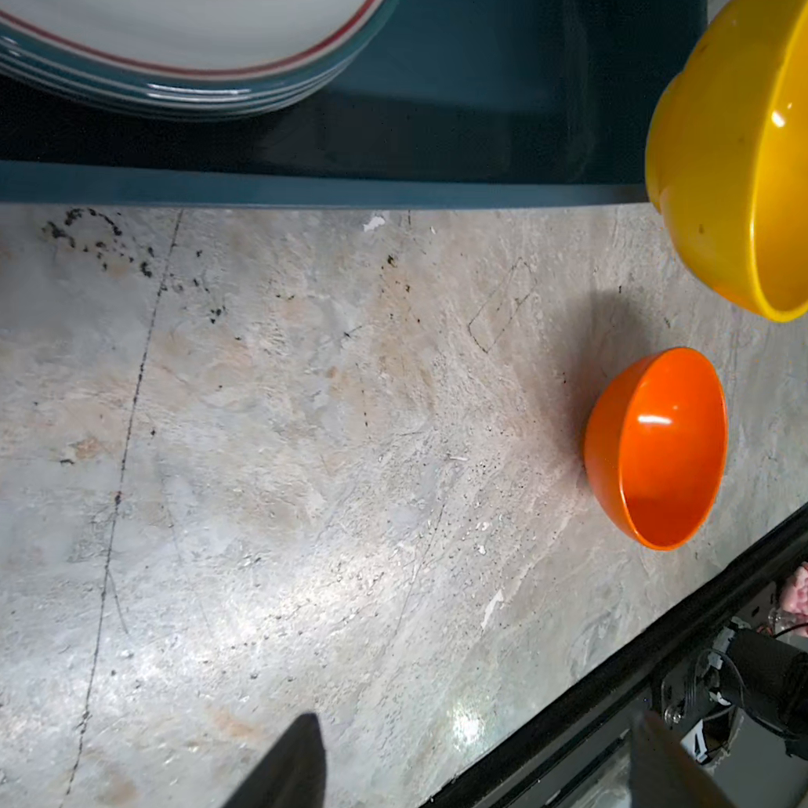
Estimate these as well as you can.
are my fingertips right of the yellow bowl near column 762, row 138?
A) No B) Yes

A) No

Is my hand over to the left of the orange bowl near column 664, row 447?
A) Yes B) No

A) Yes

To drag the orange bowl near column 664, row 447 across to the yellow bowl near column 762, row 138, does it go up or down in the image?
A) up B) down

A) up

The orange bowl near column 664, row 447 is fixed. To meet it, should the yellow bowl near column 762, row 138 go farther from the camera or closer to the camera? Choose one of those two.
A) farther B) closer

A) farther

